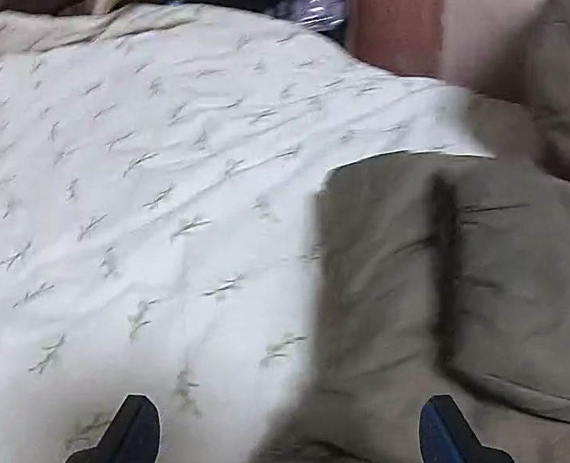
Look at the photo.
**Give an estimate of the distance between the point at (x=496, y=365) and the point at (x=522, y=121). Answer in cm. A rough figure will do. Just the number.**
37

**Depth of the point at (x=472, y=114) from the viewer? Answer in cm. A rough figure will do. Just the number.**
44

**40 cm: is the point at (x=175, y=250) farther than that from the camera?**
No.

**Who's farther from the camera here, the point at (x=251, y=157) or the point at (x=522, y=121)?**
point at (x=522, y=121)

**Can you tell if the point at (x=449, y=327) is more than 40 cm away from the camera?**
No.

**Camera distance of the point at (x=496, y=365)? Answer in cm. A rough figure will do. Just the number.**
15

